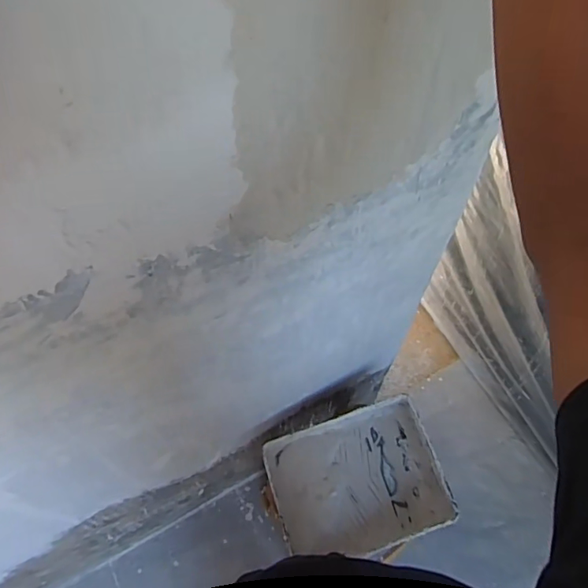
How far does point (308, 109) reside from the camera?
466 millimetres

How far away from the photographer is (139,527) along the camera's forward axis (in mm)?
1262

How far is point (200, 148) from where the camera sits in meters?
0.437

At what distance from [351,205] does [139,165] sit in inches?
11.13

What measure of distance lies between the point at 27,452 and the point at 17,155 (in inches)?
19.50

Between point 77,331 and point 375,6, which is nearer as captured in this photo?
point 375,6

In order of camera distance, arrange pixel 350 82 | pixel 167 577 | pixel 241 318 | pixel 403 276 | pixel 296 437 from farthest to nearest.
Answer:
pixel 167 577 → pixel 296 437 → pixel 403 276 → pixel 241 318 → pixel 350 82

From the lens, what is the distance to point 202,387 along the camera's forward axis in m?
0.801

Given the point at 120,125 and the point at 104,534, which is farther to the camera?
the point at 104,534

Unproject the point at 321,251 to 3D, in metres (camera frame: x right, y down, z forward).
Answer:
(0.038, -0.057, 0.669)

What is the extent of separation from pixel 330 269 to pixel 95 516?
2.487ft

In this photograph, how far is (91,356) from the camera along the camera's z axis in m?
0.589

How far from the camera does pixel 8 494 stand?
0.767m

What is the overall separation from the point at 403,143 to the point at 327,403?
82.8cm

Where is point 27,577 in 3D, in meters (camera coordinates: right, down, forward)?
(-0.620, 0.658, 1.158)

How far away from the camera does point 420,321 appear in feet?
5.714

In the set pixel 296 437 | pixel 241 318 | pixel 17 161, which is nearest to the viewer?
pixel 17 161

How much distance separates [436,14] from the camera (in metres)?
0.445

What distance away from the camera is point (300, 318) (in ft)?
2.607

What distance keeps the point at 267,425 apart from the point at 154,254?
2.454 feet

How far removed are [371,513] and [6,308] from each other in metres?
0.843

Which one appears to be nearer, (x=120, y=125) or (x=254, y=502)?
(x=120, y=125)

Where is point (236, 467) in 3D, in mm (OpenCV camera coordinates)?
(-152, 459, 1323)
